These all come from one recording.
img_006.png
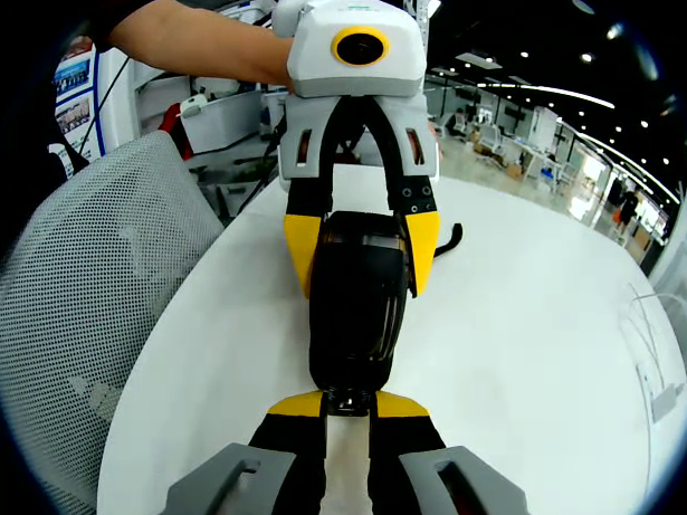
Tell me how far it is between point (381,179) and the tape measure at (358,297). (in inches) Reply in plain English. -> Looks like 13.8 inches.
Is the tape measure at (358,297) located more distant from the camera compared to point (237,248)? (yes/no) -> No
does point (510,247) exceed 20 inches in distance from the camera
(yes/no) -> No
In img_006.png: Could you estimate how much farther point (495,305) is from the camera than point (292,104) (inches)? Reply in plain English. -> The gap is 2.1 inches.
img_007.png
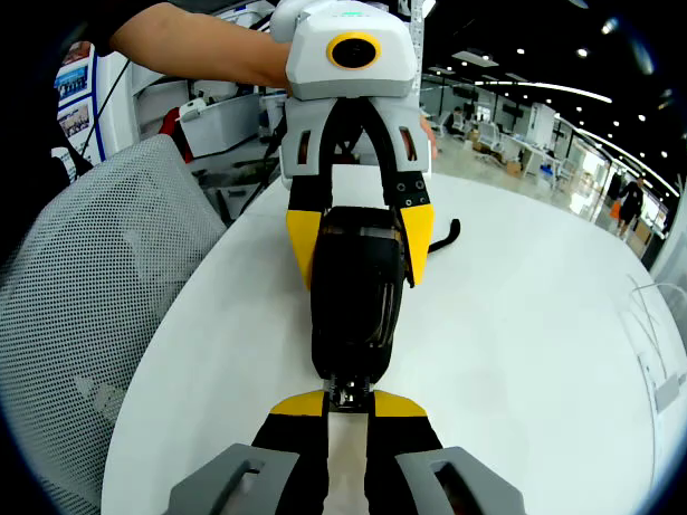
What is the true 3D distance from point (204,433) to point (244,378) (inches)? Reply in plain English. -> About 1.9 inches apart.
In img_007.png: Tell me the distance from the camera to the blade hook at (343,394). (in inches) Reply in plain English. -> I'd say 4.5 inches.
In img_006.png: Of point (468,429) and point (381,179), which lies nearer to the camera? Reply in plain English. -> Point (468,429) sits closer.
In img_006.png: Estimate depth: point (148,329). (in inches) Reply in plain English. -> Maybe 6.6 inches.
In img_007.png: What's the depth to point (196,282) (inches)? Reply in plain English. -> Point (196,282) sits about 7.9 inches away.
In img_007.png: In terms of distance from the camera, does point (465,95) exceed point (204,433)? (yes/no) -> Yes
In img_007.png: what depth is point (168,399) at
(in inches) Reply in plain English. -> 4.3 inches from the camera.
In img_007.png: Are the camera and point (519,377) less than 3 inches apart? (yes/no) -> No
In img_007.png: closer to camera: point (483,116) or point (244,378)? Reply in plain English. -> Point (244,378), by the look of it.
